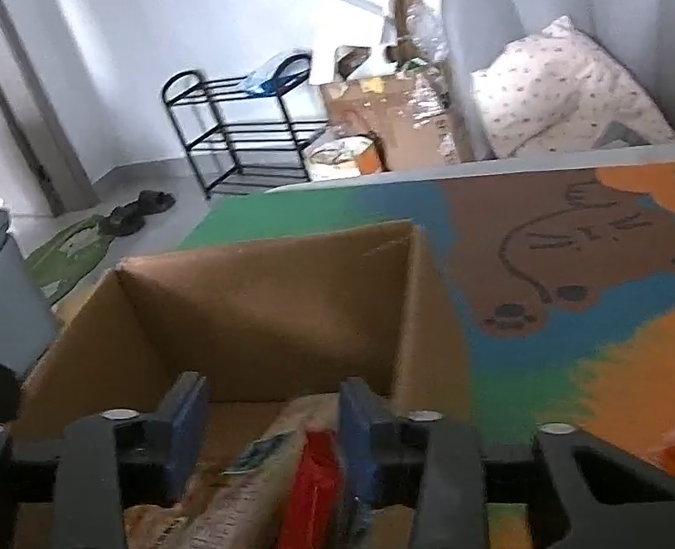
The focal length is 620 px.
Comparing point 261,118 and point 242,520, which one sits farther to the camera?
point 261,118

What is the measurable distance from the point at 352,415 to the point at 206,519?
144 mm

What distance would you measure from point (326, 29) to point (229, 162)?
3.327 feet

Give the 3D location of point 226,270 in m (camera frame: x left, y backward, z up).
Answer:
(0.053, -0.296, 0.002)

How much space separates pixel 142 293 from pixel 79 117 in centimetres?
281.8

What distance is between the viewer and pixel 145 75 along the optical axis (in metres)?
2.54

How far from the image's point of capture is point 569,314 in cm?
33.5

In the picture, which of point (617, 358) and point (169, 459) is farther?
point (617, 358)

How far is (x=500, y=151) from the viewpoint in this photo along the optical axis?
2.960 ft

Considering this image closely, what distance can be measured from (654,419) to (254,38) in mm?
2205

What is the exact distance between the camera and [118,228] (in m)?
2.47

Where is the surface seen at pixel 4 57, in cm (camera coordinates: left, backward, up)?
(155.0, -247.6, 101.6)

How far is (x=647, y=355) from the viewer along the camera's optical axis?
0.954 feet

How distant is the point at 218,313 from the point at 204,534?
0.12 metres

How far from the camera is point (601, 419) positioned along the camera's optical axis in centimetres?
27.1

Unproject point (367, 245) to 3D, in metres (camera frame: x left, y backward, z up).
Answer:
(-0.013, -0.268, 0.012)

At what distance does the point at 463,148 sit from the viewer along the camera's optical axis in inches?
72.19

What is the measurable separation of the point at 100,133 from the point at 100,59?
413mm

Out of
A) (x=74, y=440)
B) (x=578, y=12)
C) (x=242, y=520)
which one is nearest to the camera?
(x=74, y=440)

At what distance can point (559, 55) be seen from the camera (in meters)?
0.85

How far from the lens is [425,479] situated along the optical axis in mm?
80

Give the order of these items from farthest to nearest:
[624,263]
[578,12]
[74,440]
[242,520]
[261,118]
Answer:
1. [261,118]
2. [578,12]
3. [624,263]
4. [242,520]
5. [74,440]

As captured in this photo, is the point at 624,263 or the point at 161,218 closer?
the point at 624,263
